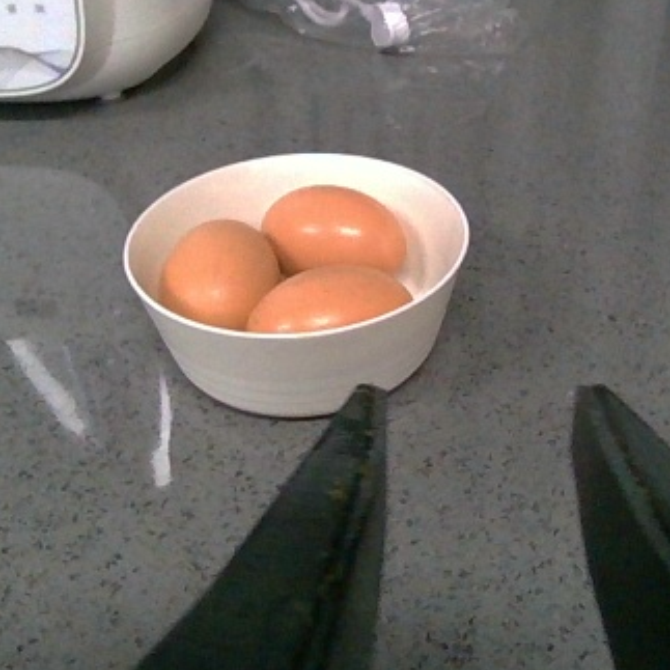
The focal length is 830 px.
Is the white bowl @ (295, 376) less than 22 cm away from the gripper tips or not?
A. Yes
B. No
A.
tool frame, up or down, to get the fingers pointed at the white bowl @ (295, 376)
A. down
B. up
A.
